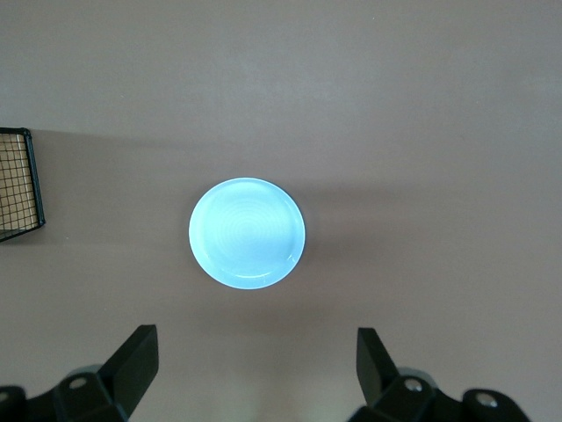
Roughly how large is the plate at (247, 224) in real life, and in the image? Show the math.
Actual span ~ 18.7 cm
Edges: (189, 233), (305, 233)
Span in the image = 305 - 189 = 116 px
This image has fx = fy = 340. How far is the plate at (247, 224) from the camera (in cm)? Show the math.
Distance = focal length * actual span / span in the image = 340 * 18.7 / 116 = 54.8 cm
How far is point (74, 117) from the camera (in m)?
0.522
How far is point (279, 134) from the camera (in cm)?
52.5
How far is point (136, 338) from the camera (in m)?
0.137
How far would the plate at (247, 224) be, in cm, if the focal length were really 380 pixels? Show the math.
Distance = focal length * actual span / span in the image = 380 * 18.7 / 116 = 61.3 cm
